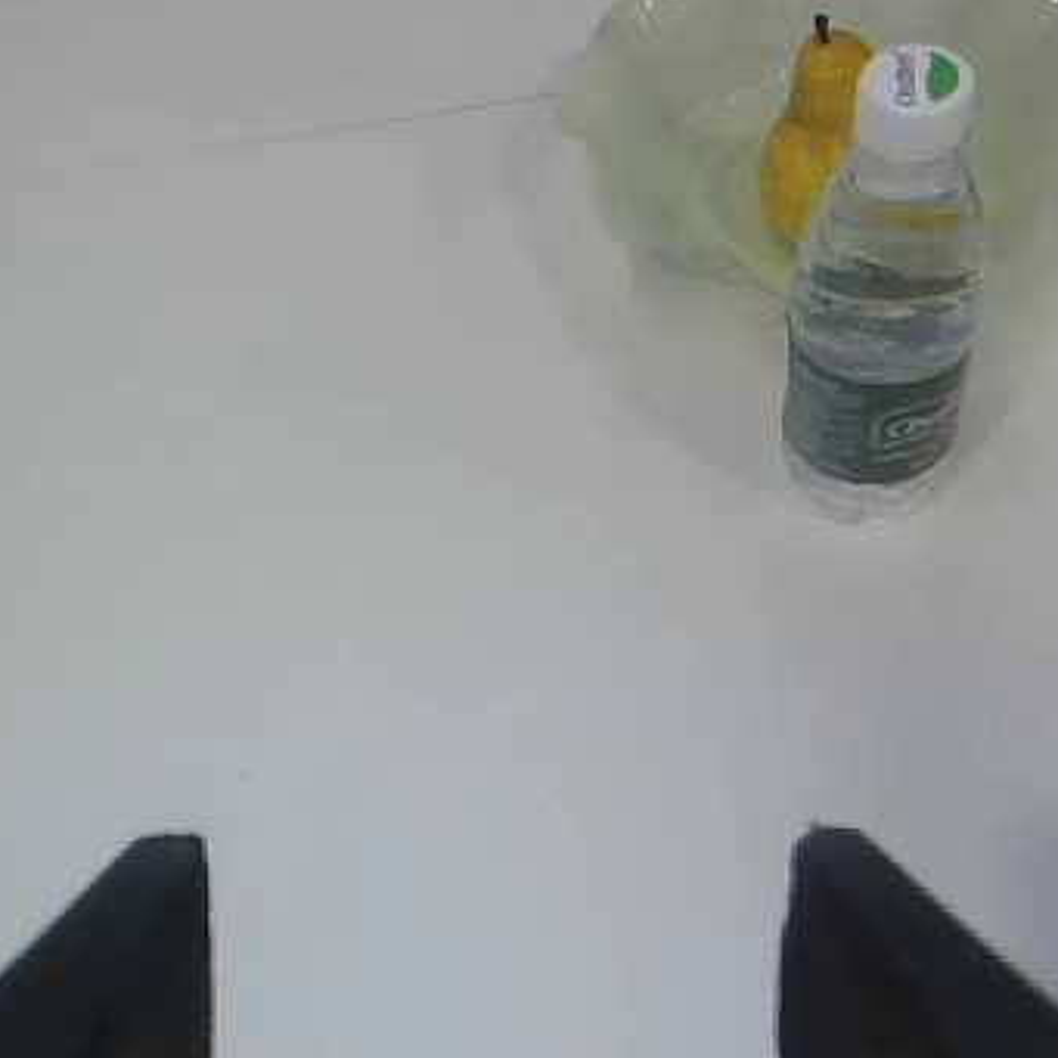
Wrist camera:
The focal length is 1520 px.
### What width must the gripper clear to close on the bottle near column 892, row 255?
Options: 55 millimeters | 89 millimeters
55 millimeters

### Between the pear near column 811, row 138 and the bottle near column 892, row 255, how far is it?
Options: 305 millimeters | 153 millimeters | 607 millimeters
153 millimeters

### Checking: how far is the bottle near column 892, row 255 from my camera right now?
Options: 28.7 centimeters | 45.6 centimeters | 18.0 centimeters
45.6 centimeters

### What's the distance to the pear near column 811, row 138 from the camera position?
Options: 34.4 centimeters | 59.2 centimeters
59.2 centimeters

